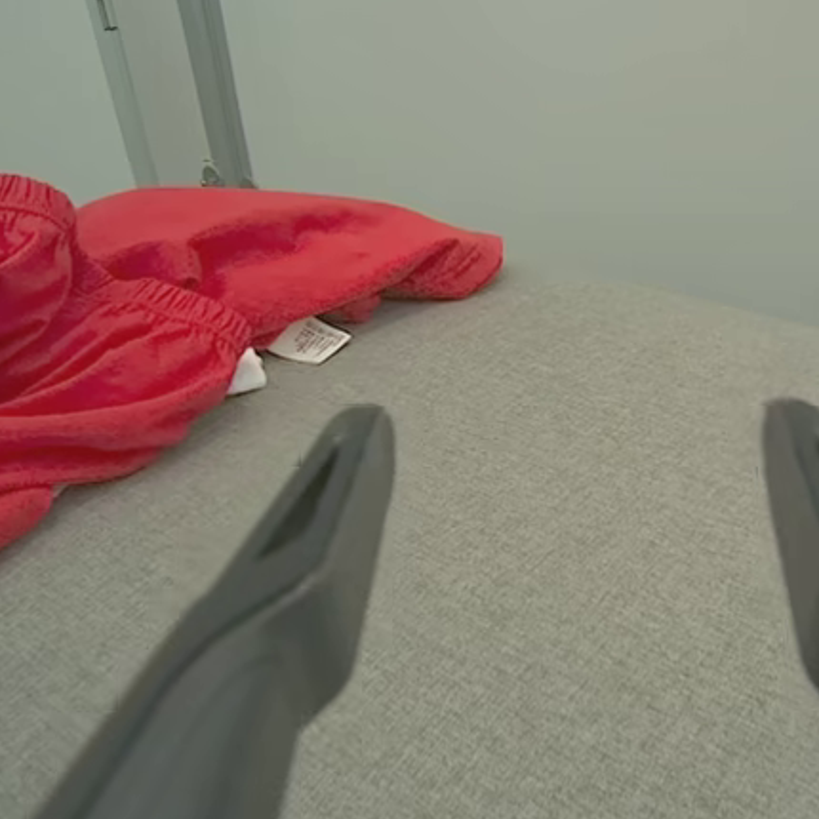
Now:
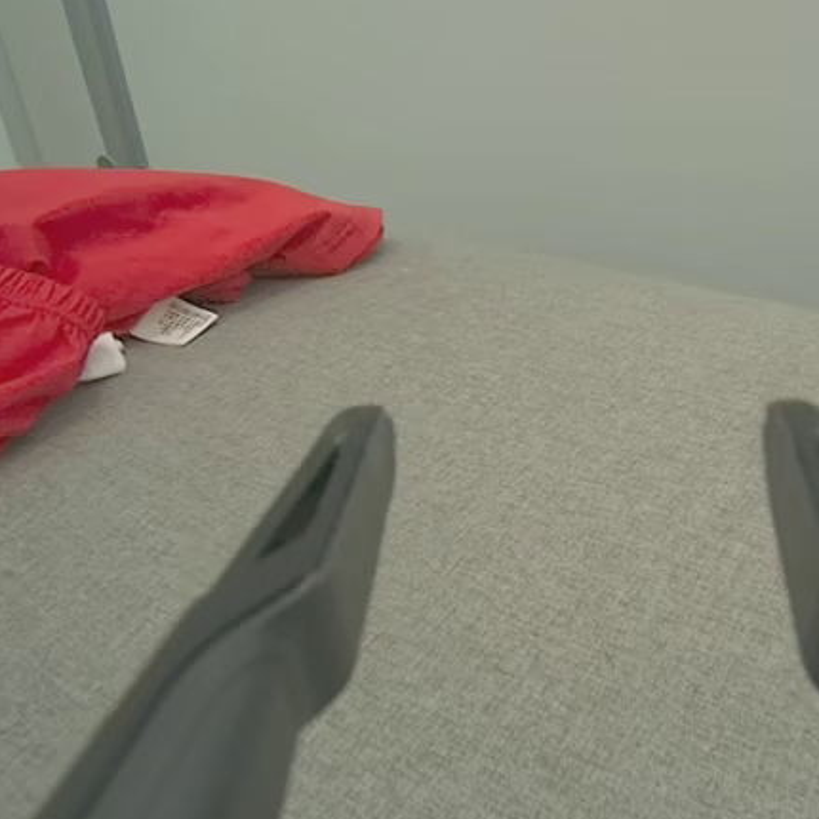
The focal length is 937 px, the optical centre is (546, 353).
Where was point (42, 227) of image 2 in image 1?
[195, 245]
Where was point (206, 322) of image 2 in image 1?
[340, 342]
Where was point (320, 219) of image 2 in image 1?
[448, 246]
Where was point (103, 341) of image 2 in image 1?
[247, 357]
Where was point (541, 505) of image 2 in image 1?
[683, 544]
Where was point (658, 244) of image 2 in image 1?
[755, 279]
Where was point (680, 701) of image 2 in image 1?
out of view
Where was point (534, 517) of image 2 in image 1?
[676, 555]
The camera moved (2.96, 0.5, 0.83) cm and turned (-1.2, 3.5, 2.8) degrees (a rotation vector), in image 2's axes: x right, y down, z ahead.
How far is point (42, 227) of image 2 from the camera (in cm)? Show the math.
Match in image 1: (195, 245)
Lens distortion: small
Corrected for the turn = (195, 245) rotated by (1.2, -3.5, -2.8) degrees = (122, 241)
Shift in x = 122 - 42 = 80 px
Pixels from centre = 122 - 546 = -424 px
Depth = (focal length * move right - pixels from centre * move ahead) / shift = (937 * 2.96 - (-424) * 0.83) / 80 = (2773.52 - (-351.92)) / 80 = 3125.44 / 80 = 39.1 cm
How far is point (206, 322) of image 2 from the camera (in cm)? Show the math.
Match in image 1: (340, 342)
Lens distortion: small
Corrected for the turn = (340, 342) rotated by (1.2, -3.5, -2.8) degrees = (278, 334)
Shift in x = 278 - 206 = 72 px
Pixels from centre = 278 - 546 = -268 px
Depth = (focal length * move right - pixels from centre * move ahead) / shift = (937 * 2.96 - (-268) * 0.83) / 72 = (2773.52 - (-222.44)) / 72 = 2995.96 / 72 = 41.6 cm
